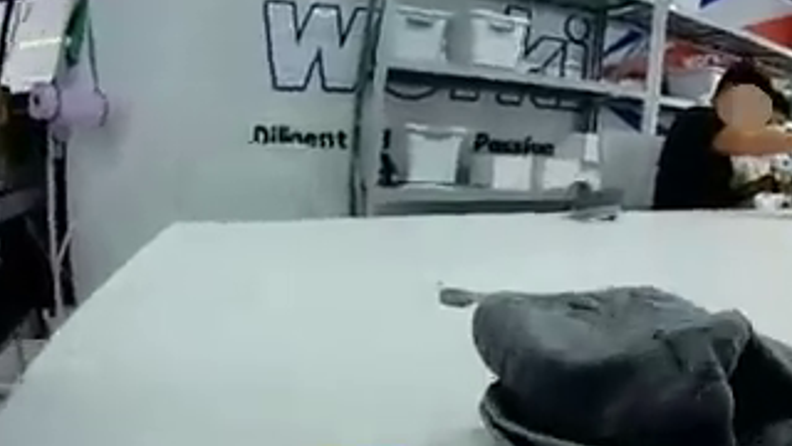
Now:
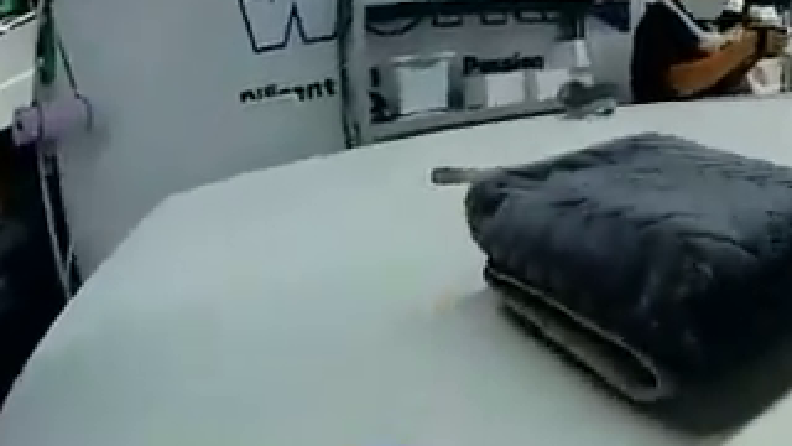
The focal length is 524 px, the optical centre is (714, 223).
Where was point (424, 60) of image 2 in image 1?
[437, 132]
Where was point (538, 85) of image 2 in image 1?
[545, 172]
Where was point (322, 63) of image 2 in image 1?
[338, 114]
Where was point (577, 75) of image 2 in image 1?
[585, 172]
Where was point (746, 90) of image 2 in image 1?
[749, 204]
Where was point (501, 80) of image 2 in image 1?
[509, 162]
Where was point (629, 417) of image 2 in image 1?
out of view
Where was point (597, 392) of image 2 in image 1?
out of view
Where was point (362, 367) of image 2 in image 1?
out of view
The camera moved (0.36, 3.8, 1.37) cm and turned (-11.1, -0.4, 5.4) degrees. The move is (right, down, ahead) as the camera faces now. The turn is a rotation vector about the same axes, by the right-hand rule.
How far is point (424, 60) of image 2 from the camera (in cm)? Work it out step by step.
In image 1: (437, 132)
Lens distortion: too large to triangulate
Estimated depth: about 202.3 cm
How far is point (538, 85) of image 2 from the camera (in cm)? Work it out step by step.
In image 1: (545, 172)
Lens distortion: too large to triangulate
Estimated depth: about 241.8 cm
